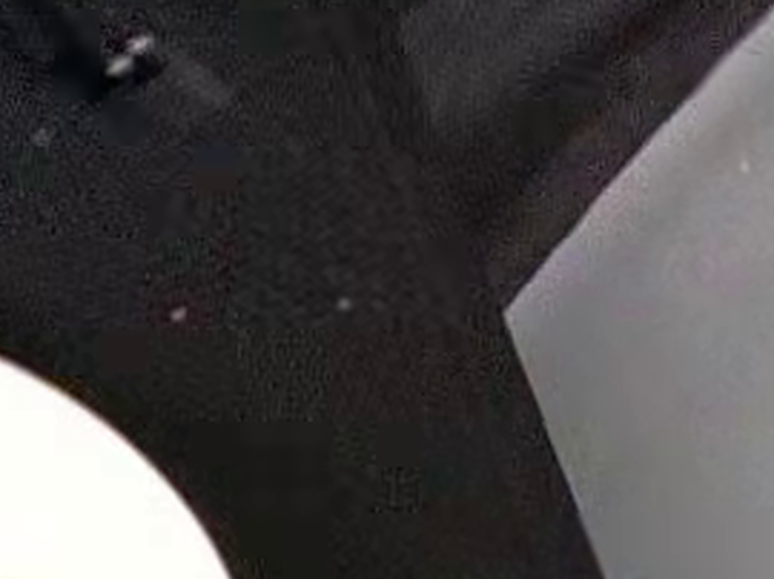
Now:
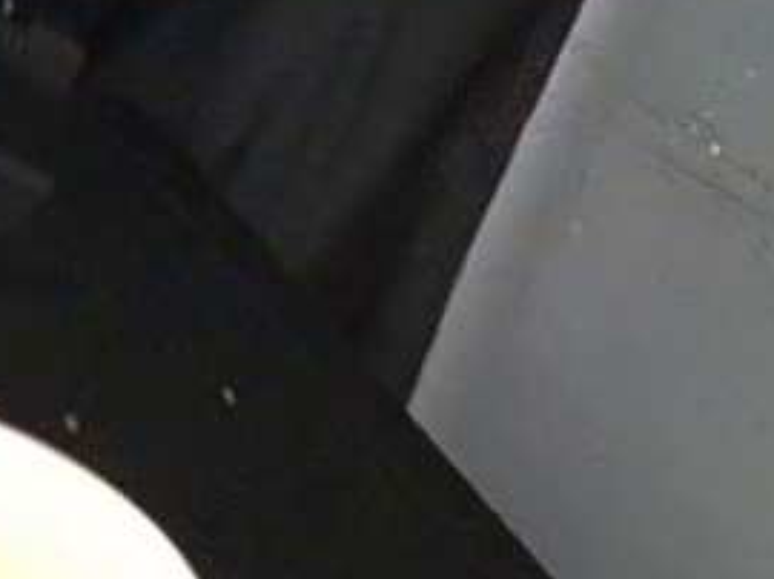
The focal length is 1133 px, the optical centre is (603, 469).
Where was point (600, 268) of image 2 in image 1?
[755, 221]
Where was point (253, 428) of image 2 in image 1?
[358, 347]
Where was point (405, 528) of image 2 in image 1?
[477, 501]
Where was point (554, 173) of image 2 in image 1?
[742, 103]
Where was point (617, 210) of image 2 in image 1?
out of view
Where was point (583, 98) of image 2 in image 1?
out of view
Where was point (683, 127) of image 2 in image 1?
out of view
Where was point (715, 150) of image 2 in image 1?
out of view
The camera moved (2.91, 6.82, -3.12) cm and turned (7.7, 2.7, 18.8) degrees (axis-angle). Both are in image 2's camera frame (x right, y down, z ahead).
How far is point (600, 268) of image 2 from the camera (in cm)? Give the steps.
Match in image 1: (755, 221)
Lens distortion: small
Without the rotation = (755, 221) rotated by (-7.7, -2.7, -18.8) degrees = (638, 349)
Shift in y = 349 − 268 = 81 px
Pixels from centre = 349 − 469 = -120 px
Depth = (focal length × move down − pixels from centre × move ahead) ÷ shift = (1133 × 6.82 − (-120) × (-3.12)) ÷ 81 = (7727.06 − 374.4) ÷ 81 = 7352.66 ÷ 81 = 90.8 cm
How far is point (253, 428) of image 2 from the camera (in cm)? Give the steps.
Match in image 1: (358, 347)
Lens distortion: small
Without the rotation = (358, 347) rotated by (-7.7, -2.7, -18.8) degrees = (301, 592)
Shift in y = 592 − 428 = 164 px
Pixels from centre = 592 − 469 = 123 px
Depth = (focal length × move down − pixels from centre × move ahead) ÷ shift = (1133 × 6.82 − 123 × (-3.12)) ÷ 164 = (7727.06 − (-383.76)) ÷ 164 = 8110.82 ÷ 164 = 49.5 cm
